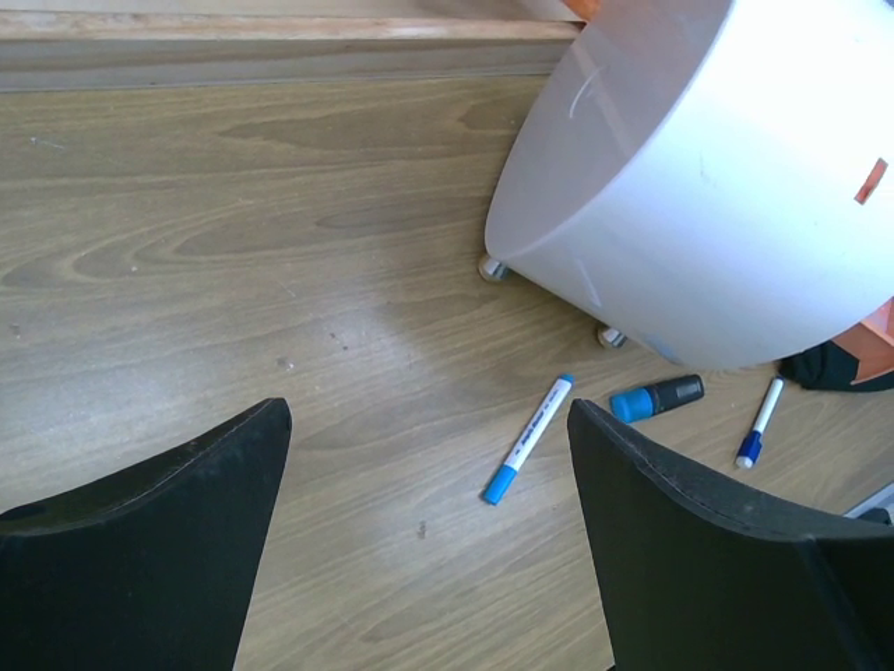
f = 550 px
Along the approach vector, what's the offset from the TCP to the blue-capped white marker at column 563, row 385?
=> About 17.9 centimeters.
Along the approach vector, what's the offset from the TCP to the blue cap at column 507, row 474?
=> About 10.8 centimeters.
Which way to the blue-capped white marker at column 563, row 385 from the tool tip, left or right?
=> Right.
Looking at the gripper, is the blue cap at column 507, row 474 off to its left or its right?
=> Right.
